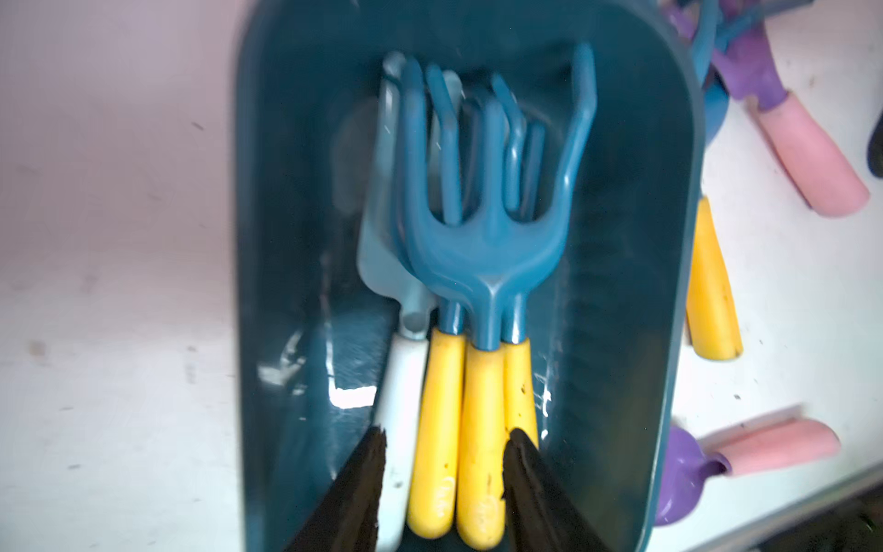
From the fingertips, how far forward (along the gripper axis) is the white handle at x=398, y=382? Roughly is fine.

~5 cm

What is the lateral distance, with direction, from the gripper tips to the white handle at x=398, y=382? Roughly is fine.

left 2 cm

